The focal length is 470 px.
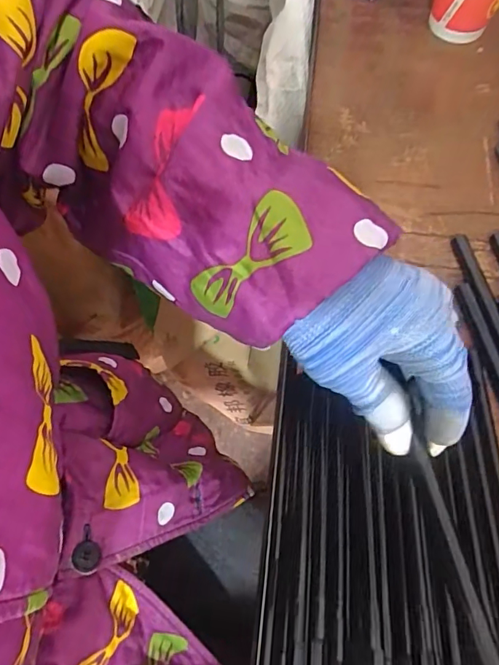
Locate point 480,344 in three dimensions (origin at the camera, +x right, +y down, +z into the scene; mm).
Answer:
(163, 9, 339)

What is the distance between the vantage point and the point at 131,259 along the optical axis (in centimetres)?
26.5

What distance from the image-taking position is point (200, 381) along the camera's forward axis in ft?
2.387

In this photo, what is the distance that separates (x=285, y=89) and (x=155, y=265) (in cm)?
29.7

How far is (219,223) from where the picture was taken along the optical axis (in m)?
0.211

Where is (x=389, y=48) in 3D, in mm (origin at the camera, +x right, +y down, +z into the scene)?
(131, -269, 452)

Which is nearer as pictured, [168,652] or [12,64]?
[12,64]

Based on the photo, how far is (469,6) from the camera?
1.409 ft

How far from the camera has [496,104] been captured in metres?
0.428

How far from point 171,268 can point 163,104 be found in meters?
0.078

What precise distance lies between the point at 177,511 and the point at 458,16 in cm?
50.3

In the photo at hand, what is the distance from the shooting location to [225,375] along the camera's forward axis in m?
0.704

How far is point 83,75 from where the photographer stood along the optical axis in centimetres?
22.1

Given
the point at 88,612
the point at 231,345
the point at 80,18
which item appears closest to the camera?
the point at 80,18

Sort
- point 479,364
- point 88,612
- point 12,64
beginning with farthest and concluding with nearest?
point 479,364
point 88,612
point 12,64

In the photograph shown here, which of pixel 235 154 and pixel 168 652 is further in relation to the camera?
pixel 168 652

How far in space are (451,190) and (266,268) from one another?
26.1cm

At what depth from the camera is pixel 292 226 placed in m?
0.207

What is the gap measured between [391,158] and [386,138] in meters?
0.023

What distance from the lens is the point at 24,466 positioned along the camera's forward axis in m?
0.192

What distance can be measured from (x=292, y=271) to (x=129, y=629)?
0.898ft

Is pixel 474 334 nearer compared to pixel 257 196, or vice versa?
pixel 257 196

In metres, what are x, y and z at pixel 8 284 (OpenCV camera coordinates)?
(-0.109, -0.022, 0.210)
